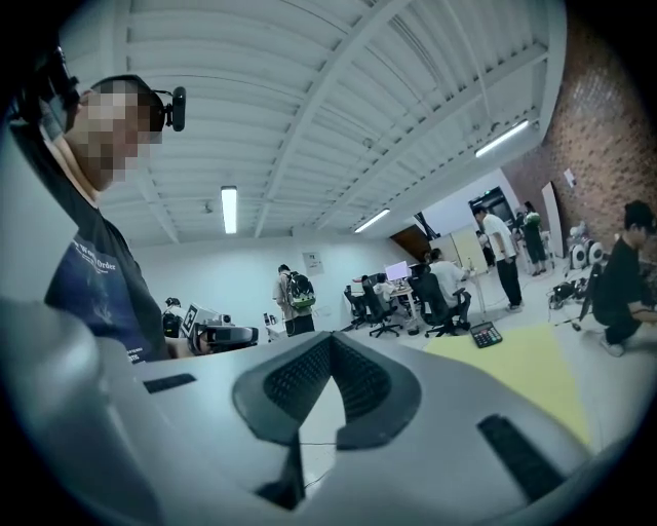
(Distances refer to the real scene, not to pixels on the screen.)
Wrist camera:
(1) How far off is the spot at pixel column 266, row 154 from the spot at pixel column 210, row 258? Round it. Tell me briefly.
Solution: Estimated: 2.3 m.
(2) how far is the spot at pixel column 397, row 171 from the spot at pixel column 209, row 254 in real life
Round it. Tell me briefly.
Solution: Around 4.1 m.
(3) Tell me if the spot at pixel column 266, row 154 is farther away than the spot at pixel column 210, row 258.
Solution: No
